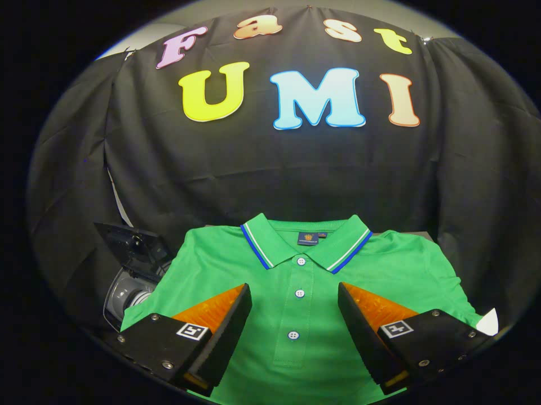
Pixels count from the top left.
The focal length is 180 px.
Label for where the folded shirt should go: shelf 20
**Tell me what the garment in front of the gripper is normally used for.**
It is normally worn as clothing on the upper body.

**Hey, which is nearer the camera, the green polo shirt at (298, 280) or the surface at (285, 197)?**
the green polo shirt at (298, 280)

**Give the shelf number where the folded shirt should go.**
Shelf 20

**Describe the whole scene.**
A green polo shirt with blue and white trim on its collar is laid out in front of two gripper fingers with orange parts. Behind it hangs a black cloth backdrop decorated with colourful letters spelling "Fast UMI". The view is rounded with dark corners, as if taken through a fisheye lens.

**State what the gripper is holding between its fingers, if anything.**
The gripper's fingers are open and nothing is held between them.

